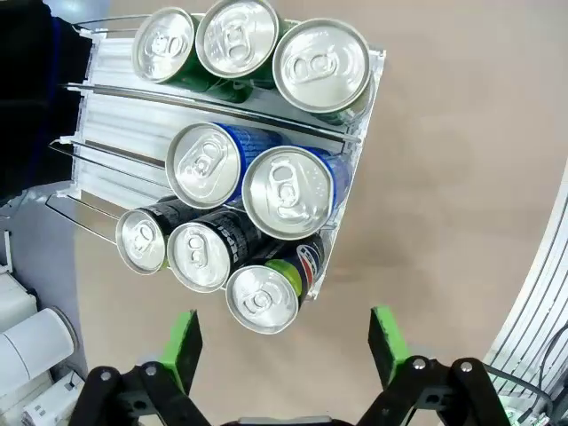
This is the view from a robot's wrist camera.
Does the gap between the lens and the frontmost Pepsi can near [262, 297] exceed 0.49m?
Nope.

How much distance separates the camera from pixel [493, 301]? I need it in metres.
0.29m.

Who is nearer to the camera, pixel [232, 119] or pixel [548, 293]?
Pixel [232, 119].

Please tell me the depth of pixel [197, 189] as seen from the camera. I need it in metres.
0.19m.

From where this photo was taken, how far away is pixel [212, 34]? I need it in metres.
0.16m.

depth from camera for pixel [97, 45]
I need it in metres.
0.34m.

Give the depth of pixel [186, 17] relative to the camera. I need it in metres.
0.17m.

